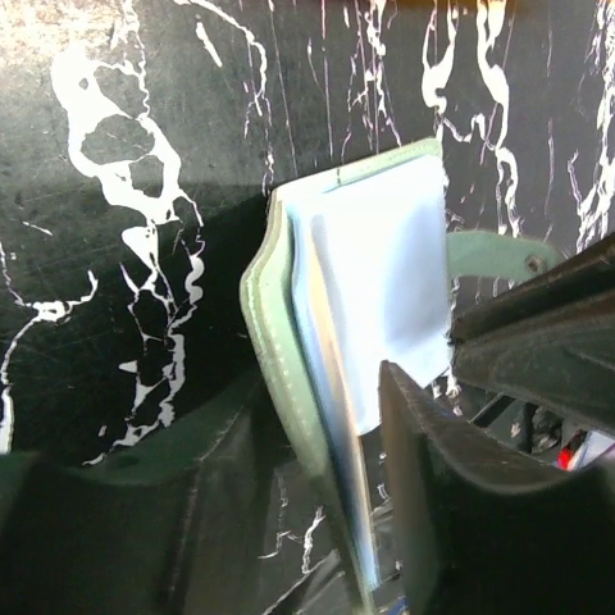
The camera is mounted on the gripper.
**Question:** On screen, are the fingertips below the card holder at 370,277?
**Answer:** yep

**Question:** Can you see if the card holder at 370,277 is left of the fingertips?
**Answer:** nope

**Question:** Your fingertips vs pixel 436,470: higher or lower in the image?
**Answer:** higher

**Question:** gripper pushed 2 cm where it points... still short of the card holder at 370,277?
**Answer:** yep

